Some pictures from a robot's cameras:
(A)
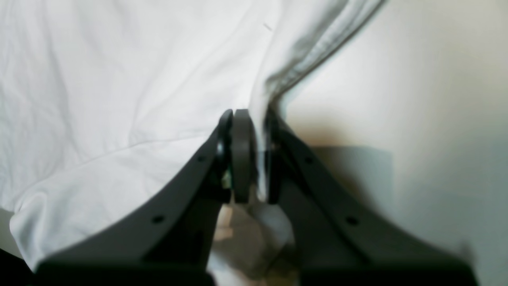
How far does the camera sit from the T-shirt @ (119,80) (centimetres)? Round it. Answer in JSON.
{"result_cm": 17}

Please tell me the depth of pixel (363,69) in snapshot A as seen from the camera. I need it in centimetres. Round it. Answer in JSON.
{"result_cm": 12}

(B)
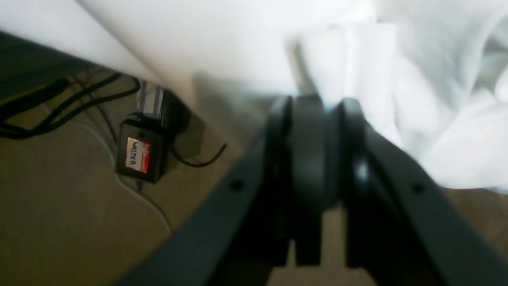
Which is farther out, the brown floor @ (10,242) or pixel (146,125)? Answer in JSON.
{"result": "brown floor @ (10,242)"}

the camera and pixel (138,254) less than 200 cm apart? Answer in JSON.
{"result": true}

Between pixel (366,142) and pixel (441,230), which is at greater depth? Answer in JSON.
{"result": "pixel (366,142)"}

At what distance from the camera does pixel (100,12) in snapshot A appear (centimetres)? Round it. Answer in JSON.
{"result_cm": 16}

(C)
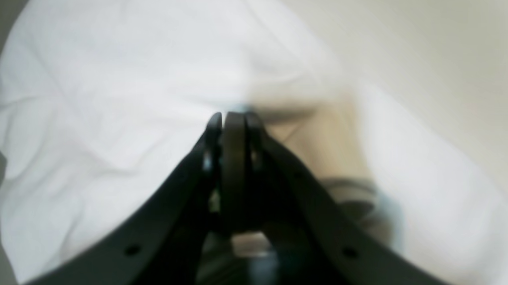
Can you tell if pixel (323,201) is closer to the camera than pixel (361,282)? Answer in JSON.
{"result": false}

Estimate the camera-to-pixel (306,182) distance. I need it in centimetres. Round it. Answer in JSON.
{"result_cm": 8}

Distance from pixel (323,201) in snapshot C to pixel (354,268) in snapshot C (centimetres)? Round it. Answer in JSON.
{"result_cm": 2}

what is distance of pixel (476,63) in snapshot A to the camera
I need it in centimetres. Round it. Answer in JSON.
{"result_cm": 11}

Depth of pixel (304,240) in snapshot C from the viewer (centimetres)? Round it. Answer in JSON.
{"result_cm": 7}

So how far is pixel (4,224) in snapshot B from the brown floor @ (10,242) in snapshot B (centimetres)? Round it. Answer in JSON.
{"result_cm": 6}

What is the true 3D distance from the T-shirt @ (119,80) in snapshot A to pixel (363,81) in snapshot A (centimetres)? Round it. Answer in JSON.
{"result_cm": 17}

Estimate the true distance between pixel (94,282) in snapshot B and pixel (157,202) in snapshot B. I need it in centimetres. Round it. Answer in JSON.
{"result_cm": 36}

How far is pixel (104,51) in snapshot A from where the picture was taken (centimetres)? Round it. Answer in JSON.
{"result_cm": 17}

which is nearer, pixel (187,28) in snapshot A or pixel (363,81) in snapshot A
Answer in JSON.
{"result": "pixel (363,81) in snapshot A"}

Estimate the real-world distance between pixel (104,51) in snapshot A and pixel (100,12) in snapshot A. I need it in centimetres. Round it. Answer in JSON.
{"result_cm": 3}

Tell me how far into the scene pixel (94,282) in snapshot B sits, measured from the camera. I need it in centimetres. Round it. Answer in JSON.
{"result_cm": 123}

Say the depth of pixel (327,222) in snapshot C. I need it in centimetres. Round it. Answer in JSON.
{"result_cm": 7}

